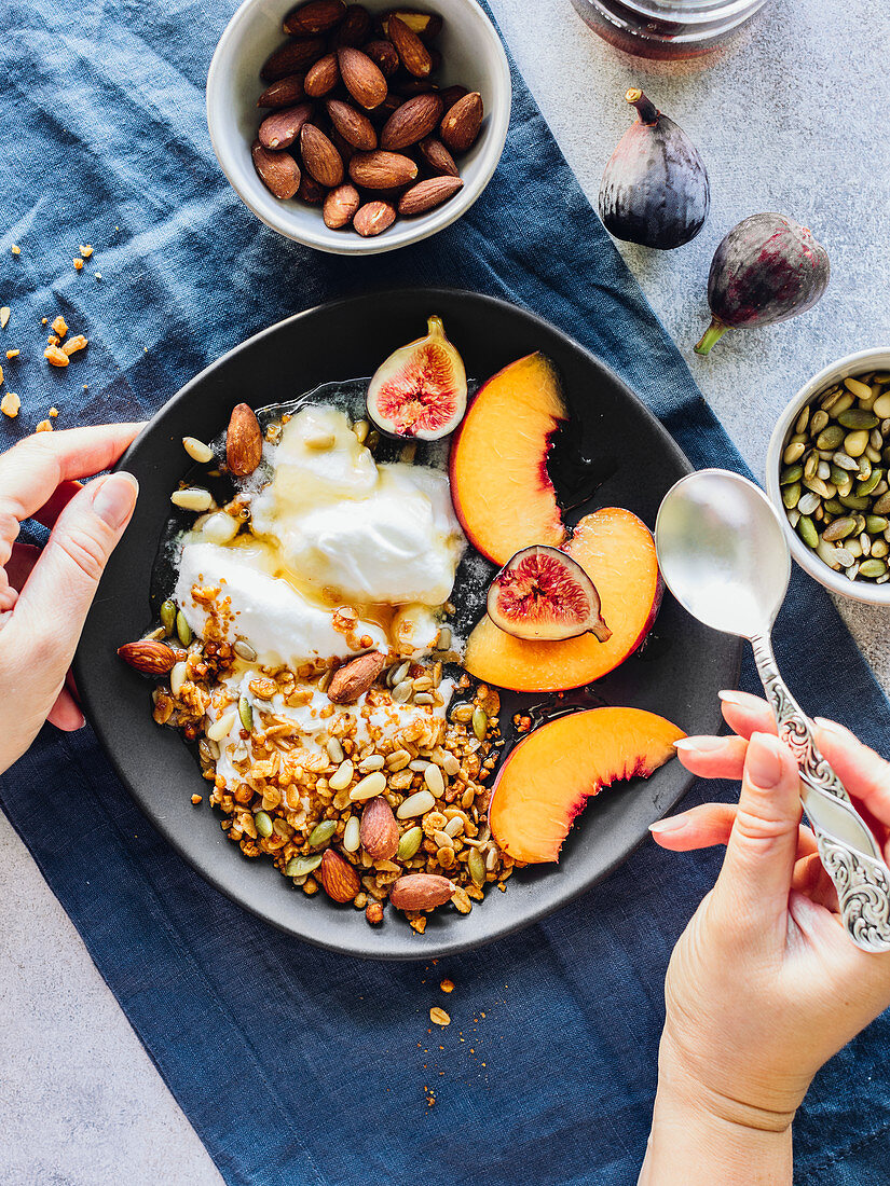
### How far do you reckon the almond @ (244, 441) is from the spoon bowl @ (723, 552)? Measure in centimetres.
15 centimetres

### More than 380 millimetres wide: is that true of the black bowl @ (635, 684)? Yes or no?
no

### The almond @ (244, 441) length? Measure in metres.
0.02 metres

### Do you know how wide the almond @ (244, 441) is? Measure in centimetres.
1 centimetre

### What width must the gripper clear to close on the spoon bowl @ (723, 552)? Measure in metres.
0.04 metres

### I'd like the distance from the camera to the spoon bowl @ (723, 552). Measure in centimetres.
39 centimetres

